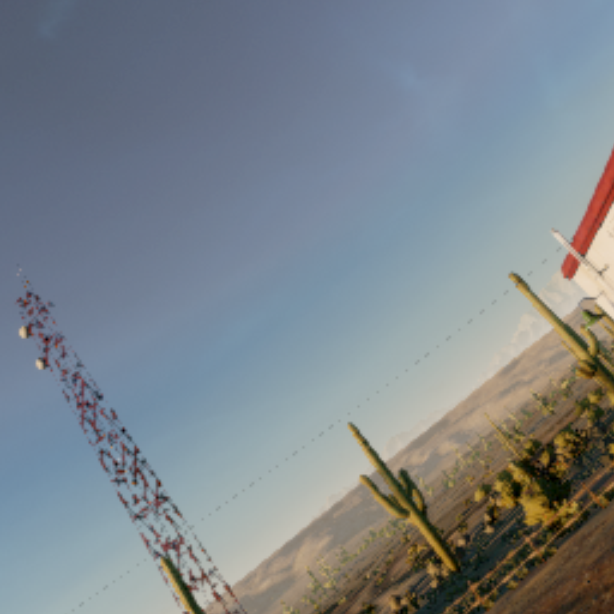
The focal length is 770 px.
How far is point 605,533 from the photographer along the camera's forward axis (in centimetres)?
2200

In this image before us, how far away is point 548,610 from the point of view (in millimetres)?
19566

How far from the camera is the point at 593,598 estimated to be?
17.3 meters

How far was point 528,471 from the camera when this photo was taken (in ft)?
218

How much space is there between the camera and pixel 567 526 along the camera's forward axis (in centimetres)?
2663

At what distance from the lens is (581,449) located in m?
53.6

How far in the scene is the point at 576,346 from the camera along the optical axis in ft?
149
